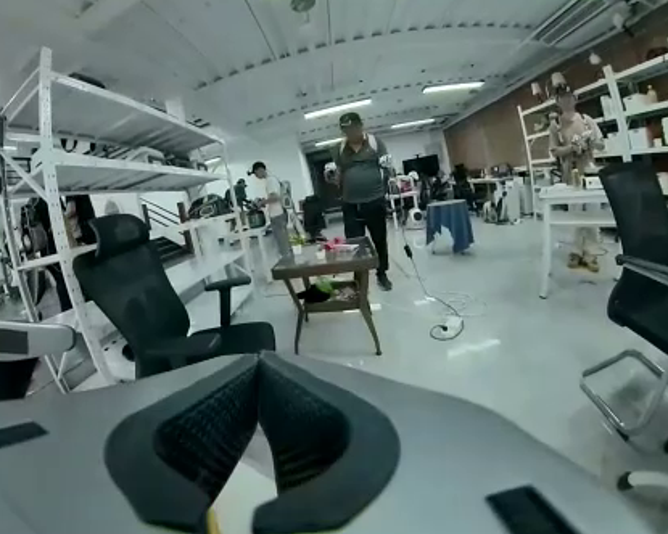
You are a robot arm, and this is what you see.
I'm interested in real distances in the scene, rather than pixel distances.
Distance, the point at (374,53) to the point at (282,63)? about 133 centimeters
What's the depth of the point at (440,349) in this frame? about 157 centimeters
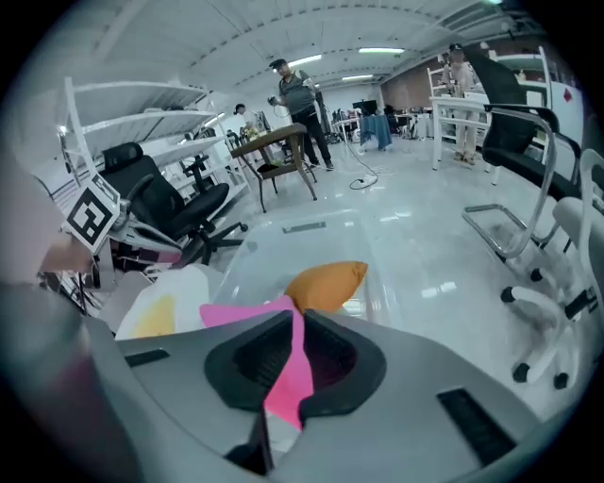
Distance, the point at (368,218) to the point at (349,236)? about 47 centimeters
What's the depth of the point at (349,236) in this frame? about 49 centimeters
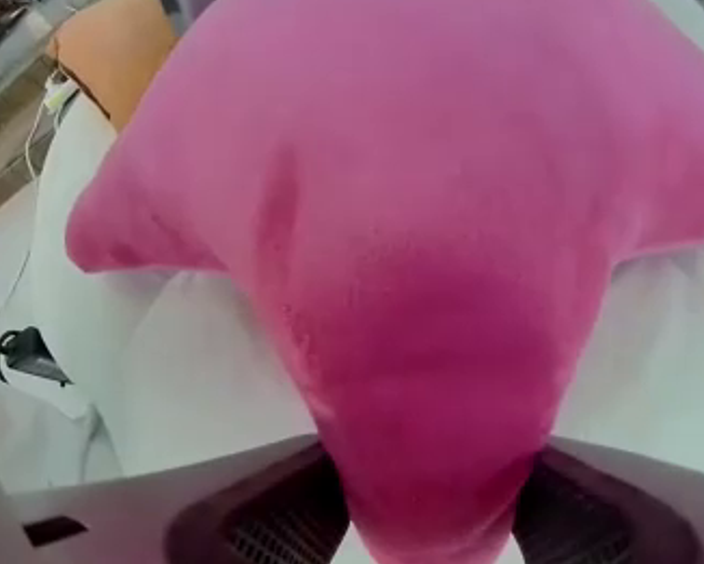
Distance, the point at (547,552) to the point at (685,338)? about 13 centimeters
What's the depth of the point at (547,552) in this frame? about 6 centimeters
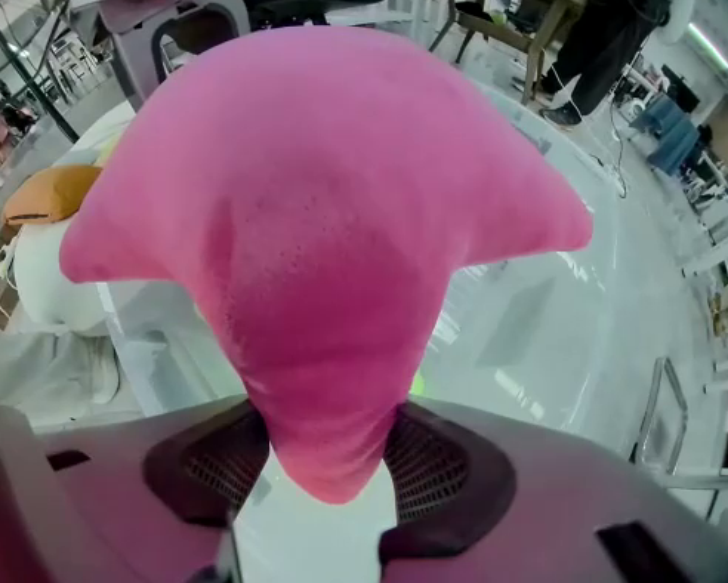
Distance, the point at (236,456) to the point at (474,308)? about 48 centimeters
What's the depth of the point at (236,456) in this frame? about 6 centimeters
